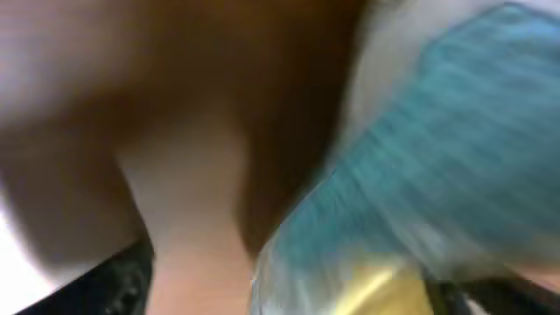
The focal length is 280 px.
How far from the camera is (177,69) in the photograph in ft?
0.273

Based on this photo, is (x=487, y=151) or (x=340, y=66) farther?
(x=340, y=66)

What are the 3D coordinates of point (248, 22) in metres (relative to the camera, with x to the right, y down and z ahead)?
(-0.009, -0.042, 0.088)

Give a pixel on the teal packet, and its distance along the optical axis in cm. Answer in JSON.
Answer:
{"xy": [455, 150], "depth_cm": 7.7}

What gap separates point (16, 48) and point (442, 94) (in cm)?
10.9

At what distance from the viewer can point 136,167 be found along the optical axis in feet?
0.291

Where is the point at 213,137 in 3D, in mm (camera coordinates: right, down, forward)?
(-22, -6, 96)

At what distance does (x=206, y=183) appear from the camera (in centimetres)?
10.2

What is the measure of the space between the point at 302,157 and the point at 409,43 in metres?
0.054

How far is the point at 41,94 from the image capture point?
7.0 cm

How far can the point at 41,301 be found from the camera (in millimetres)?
61

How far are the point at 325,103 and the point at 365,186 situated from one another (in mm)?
39

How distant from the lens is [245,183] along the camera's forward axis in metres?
0.109

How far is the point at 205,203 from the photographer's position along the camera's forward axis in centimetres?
10.5

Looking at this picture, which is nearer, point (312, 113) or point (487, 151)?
point (487, 151)

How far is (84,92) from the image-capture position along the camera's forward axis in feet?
0.245
